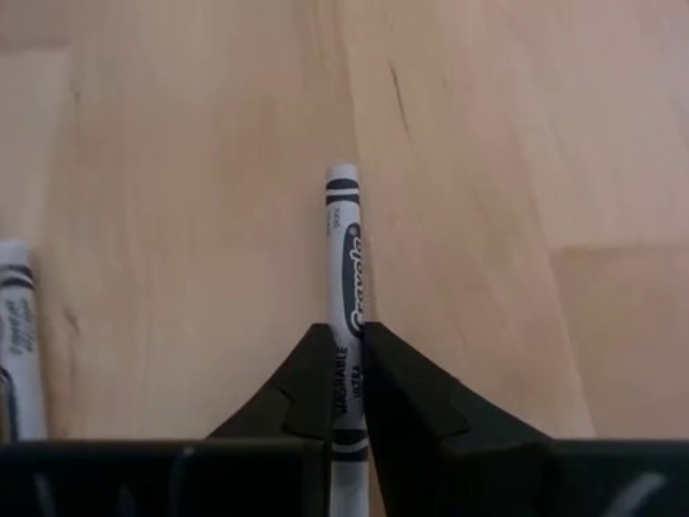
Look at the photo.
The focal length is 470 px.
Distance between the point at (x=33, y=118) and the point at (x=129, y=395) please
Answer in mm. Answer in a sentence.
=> The point at (x=33, y=118) and the point at (x=129, y=395) are 93 millimetres apart.
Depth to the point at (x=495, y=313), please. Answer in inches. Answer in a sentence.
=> Seen from the camera, the point at (x=495, y=313) lies at a depth of 4.6 inches.
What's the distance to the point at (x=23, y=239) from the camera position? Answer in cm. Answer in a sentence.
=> The distance between the lens and the point at (x=23, y=239) is 12.2 centimetres.
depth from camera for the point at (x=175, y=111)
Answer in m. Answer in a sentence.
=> The distance from the camera to the point at (x=175, y=111) is 0.138 metres.
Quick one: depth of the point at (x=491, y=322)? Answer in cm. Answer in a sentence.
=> From where the picture was taken, the point at (x=491, y=322) is about 11.7 centimetres away.
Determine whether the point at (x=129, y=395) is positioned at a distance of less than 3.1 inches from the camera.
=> no
